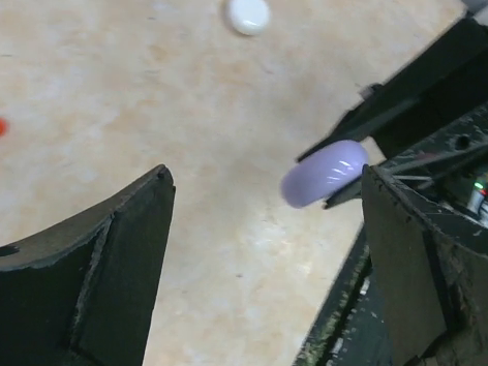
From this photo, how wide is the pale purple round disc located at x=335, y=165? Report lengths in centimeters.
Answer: 2.1
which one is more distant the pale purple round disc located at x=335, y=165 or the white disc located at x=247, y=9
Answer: white disc
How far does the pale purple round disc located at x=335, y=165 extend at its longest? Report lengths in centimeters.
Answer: 4.8
